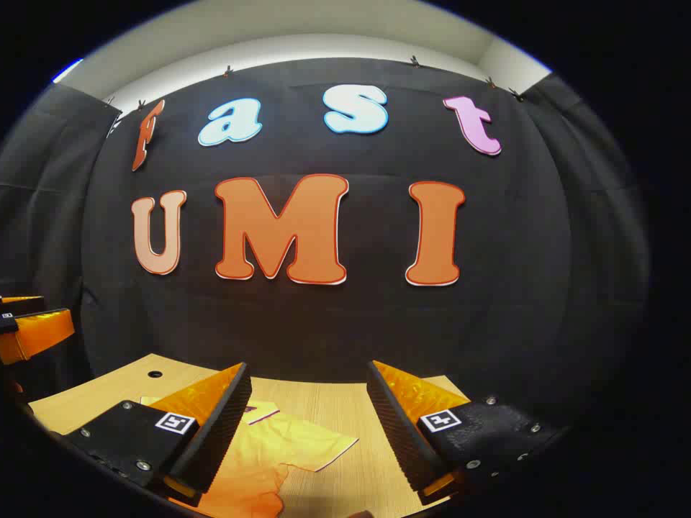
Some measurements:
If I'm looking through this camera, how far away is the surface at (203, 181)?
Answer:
526 millimeters
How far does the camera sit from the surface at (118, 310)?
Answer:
476 millimeters
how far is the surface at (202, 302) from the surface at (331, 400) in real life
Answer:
480 millimeters
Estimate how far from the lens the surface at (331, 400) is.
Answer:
507 millimeters
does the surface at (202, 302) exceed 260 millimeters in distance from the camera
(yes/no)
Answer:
yes
